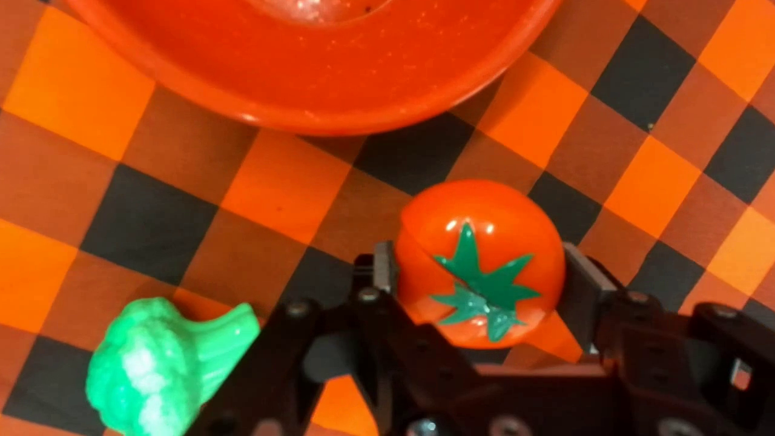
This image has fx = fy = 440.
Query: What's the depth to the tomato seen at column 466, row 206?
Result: Estimated at 0.146 m.
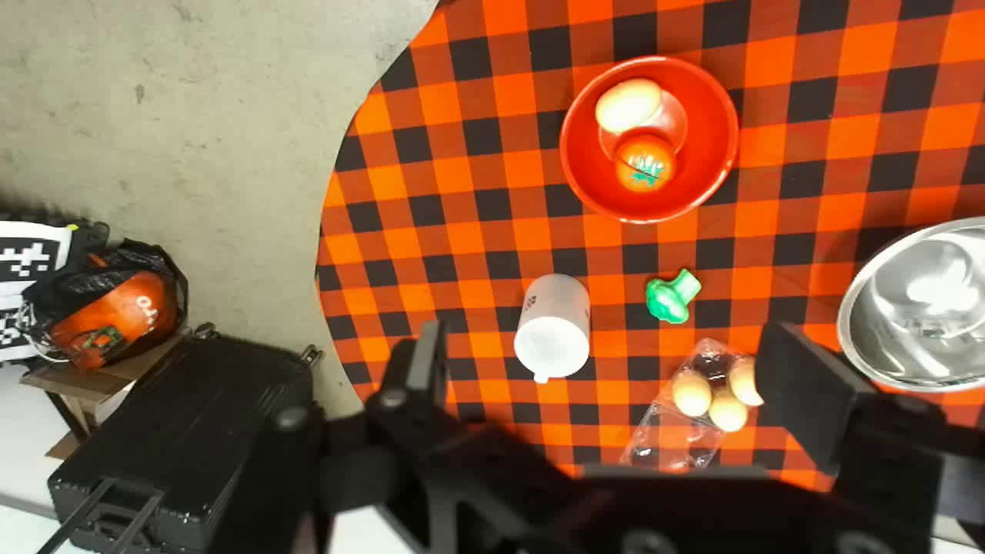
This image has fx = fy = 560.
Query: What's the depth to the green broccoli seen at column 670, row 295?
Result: Estimated at 0.652 m.
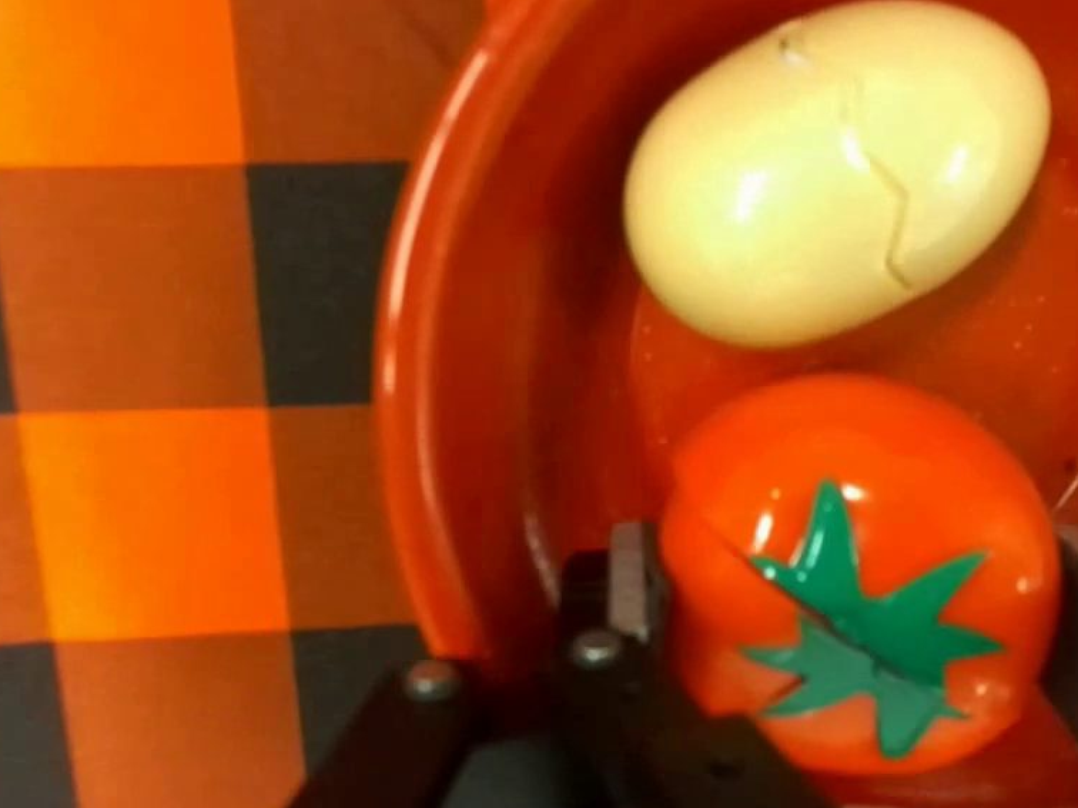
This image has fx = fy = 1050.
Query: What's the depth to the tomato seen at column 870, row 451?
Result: Estimated at 0.143 m.
